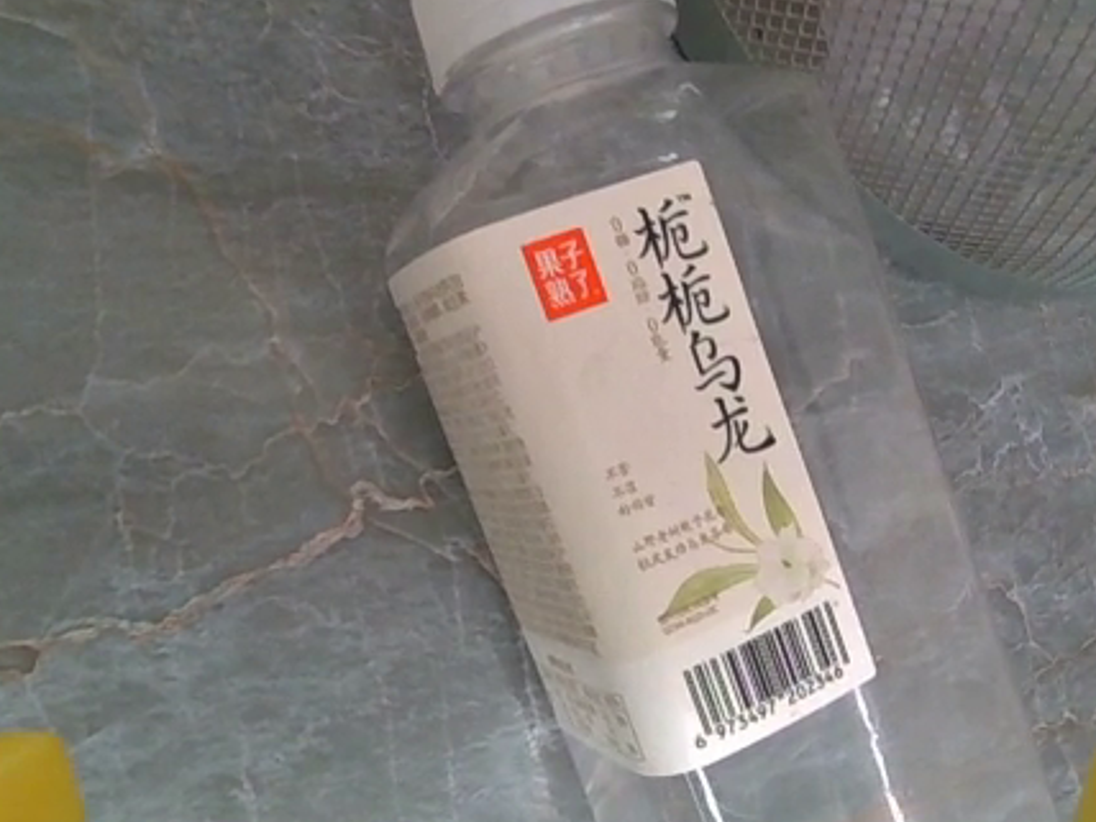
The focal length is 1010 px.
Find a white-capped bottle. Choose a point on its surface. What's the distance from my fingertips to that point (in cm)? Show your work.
Where the fingertips would meet: at (576, 784), depth: about 9.4 cm
White-capped bottle: at (636, 275), depth: about 13.9 cm
Forward = object depth - fingertip depth = 13.9 - 9.4 = 4.5 cm
Right of the fingertips: about 0.9 cm
Down from the fingertips: about -5.4 cm
Straight-line distance = sqrt(forward^2 + right^2 + down^2) = sqrt(4.5^2 + 0.9^2 + (-5.4)^2) = 7.1 cm
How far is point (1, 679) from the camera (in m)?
0.148
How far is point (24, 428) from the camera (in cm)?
15.1
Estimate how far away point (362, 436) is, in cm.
17.2
